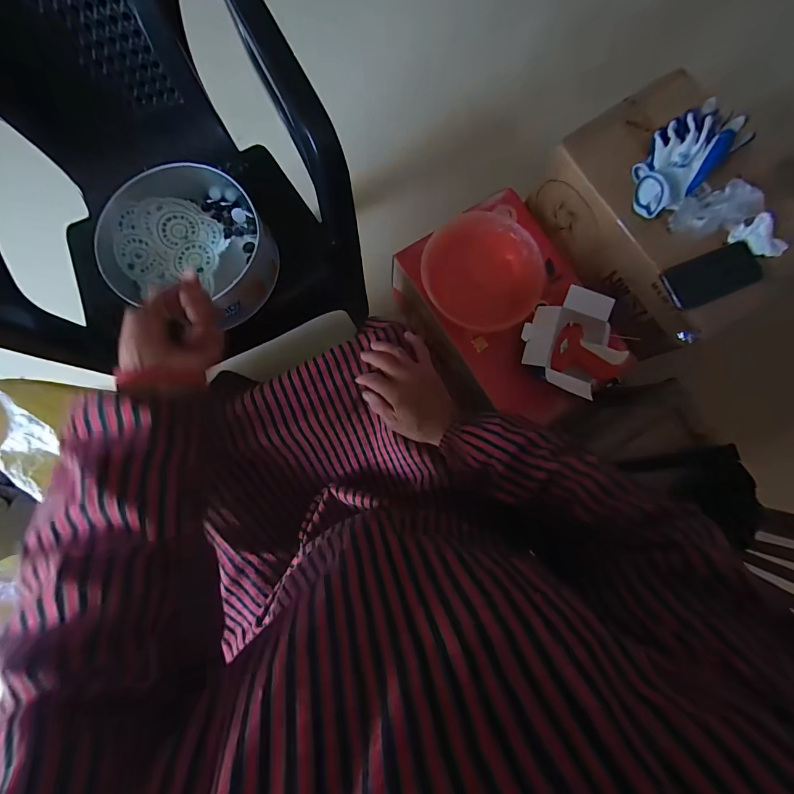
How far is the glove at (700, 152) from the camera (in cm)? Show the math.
Opposite edges: (637, 214), (744, 115)
True size across the view ≈ 24.1 cm
Size in pixels = √((744 - 637)² + (214 - 115)²) = 146 px
Focal length ≈ 360 px
Depth = focal length · true size / size in pixels = 360 · 24.1 / 146 = 59.4 cm
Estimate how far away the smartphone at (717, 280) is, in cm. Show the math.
Opposite edges: (668, 294), (757, 258)
True size across the view ≈ 17.9 cm
Size in pixels = √((757 - 668)² + (294 - 258)²) = 96 px
Depth = focal length · true size / size in pixels = 360 · 17.9 / 96 = 67.1 cm
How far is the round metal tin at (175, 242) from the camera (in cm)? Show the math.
Opposite edges: (94, 248), (278, 248)
True size across the view ≈ 26.5 cm
Size in pixels = 278 - 94 = 184 px
Depth = focal length · true size / size in pixels = 360 · 26.5 / 184 = 51.8 cm
